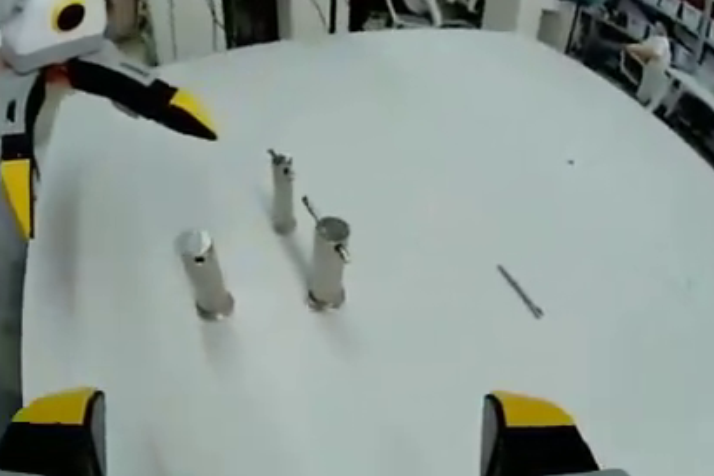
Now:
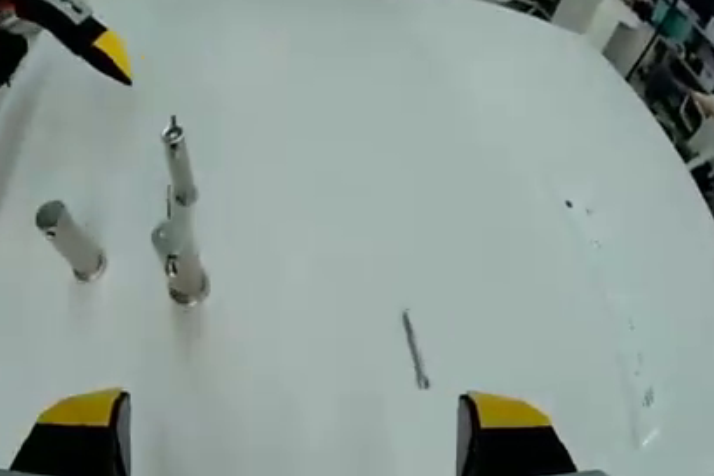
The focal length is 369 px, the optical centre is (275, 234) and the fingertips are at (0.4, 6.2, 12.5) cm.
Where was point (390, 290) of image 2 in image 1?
[481, 254]
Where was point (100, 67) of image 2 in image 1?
[176, 127]
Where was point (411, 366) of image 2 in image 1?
[521, 302]
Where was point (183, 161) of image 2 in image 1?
[289, 187]
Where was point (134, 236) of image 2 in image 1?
[249, 269]
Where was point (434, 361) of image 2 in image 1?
[539, 295]
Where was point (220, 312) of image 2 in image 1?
[360, 309]
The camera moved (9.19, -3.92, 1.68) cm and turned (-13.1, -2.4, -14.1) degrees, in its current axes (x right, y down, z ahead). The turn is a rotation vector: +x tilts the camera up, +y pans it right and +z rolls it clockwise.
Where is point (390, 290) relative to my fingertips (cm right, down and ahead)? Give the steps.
Same point in image 1: (481, 254)
Lens distortion: too large to triangulate
Depth: about 23.3 cm
Right of the camera: about 7.6 cm
Down from the camera: about 3.7 cm
Offset = (right, down, depth) - fingertips = (7.6, 3.7, 23.3) - (0.4, 6.2, 12.5) = (7.2, -2.5, 10.8) cm
Is that point where the fingertips would close? no
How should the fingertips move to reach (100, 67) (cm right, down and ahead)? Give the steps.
Same point in image 1: (176, 127)
Lens distortion: too large to triangulate
Depth: about 23.7 cm
Right of the camera: about -13.3 cm
Down from the camera: about -12.7 cm
Offset = (right, down, depth) - fingertips = (-13.3, -12.7, 23.7) - (0.4, 6.2, 12.5) = (-13.7, -18.9, 11.2) cm
Is that point where the fingertips would close? no
